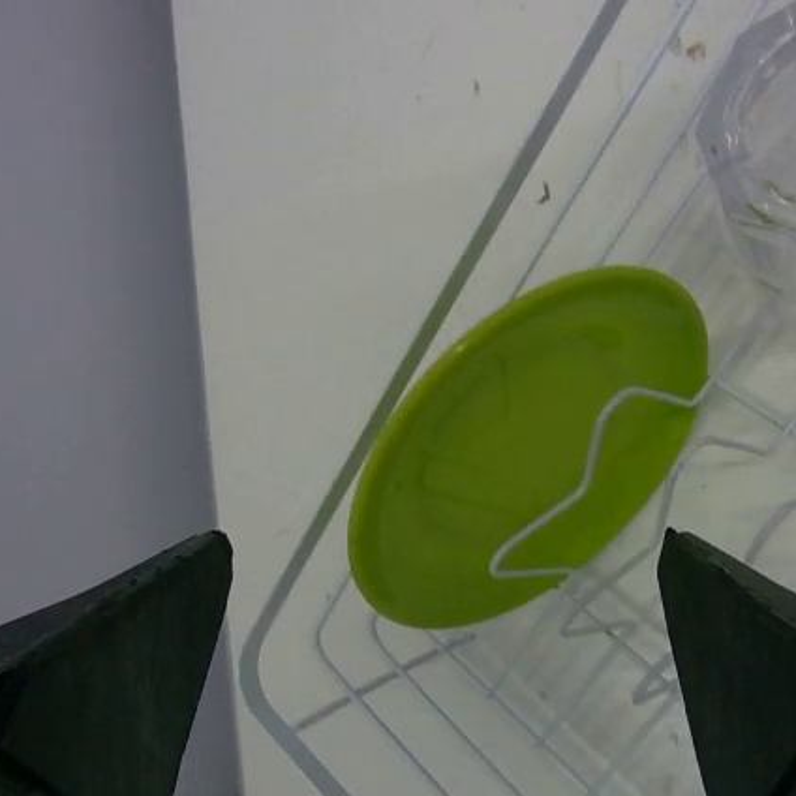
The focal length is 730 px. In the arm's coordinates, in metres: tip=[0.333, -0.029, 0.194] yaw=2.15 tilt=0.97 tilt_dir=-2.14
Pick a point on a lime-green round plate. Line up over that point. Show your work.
Lime-green round plate: pixel (481, 449)
Where the gripper would land: (674, 518)
Offset right in the image ≈ -0.034 m
Offset up in the image ≈ 0.027 m
Image right, in the arm's axes = (cos(yaw), sin(yaw)) = (cos(2.15), sin(2.15)) = (-0.547, 0.837)
Image up, in the arm's axes = (-sin(yaw), cos(yaw)) = (-0.837, -0.547)
Move = offset right · image right + offset up · image up = -0.034 · (-0.547, 0.837) + 0.027 · (-0.837, -0.547) = (-0.004, -0.043) m
New position = tip + move = (0.333, -0.029) + (-0.004, -0.043) = (0.329, -0.072) m
Length of the move = √((-0.004)² + (-0.043)²) = 0.043 m
Already lined up (within 0.02 m)? 0.043 ≥ 0.02, so no
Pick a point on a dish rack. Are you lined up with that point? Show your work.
Dish rack: pixel (524, 733)
Where the gripper would land: (674, 518)
Offset right in the image ≈ -0.071 m
Offset up in the image ≈ -0.104 m
Image right, in the arm's axes = (cos(yaw), sin(yaw)) = (cos(2.15), sin(2.15)) = (-0.547, 0.837)
Image up, in the arm's axes = (-sin(yaw), cos(yaw)) = (-0.837, -0.547)
Move = offset right · image right + offset up · image up = -0.071 · (-0.547, 0.837) + (-0.104) · (-0.837, -0.547) = (0.126, -0.003) m
New position = tip + move = (0.333, -0.029) + (0.126, -0.003) = (0.459, -0.032) m
Length of the move = √(0.126² + (-0.003)²) = 0.126 m
Lined up (within 0.02 m)? 0.126 ≥ 0.02, so no
